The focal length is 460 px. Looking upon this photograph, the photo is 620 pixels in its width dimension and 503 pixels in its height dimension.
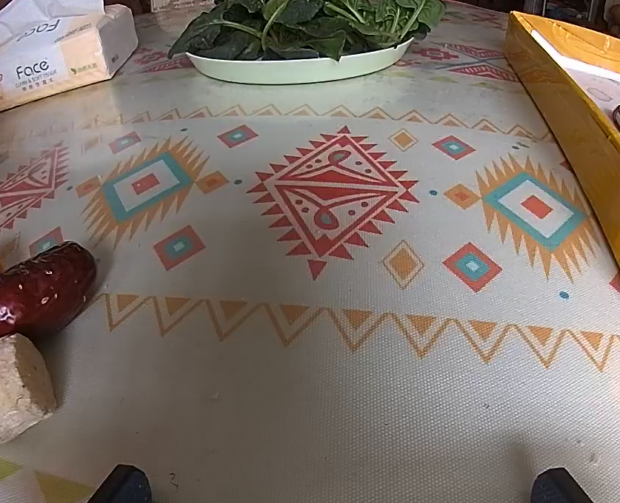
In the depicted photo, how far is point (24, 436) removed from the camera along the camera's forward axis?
118mm

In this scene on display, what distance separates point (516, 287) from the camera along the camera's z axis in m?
0.15

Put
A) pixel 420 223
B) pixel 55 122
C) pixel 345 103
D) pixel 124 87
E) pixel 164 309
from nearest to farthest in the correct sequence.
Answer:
pixel 164 309, pixel 420 223, pixel 345 103, pixel 55 122, pixel 124 87

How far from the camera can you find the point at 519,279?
0.512ft

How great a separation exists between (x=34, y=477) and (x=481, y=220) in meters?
0.19

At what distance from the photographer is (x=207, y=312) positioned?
15.2 cm

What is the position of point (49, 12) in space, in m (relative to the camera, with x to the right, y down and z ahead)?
(-0.230, -0.225, 0.317)

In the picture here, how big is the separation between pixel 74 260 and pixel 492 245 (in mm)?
156

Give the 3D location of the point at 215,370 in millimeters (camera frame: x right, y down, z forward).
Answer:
(-30, 36, 134)

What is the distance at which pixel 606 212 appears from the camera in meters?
0.17

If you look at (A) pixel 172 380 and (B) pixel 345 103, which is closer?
(A) pixel 172 380

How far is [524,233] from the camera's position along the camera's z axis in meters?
0.18

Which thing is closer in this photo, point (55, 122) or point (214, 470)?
point (214, 470)

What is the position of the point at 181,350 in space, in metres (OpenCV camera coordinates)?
(-0.042, 0.031, 0.140)

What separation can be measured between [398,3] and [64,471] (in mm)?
312

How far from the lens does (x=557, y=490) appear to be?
0.08 m

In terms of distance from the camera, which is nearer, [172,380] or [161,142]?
[172,380]

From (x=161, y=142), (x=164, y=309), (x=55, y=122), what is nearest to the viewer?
(x=164, y=309)

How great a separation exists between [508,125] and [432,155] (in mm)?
70

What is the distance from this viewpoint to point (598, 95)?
293 millimetres

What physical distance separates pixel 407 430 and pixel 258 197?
4.72 inches

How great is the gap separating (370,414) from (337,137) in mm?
155

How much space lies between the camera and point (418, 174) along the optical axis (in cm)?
20.6
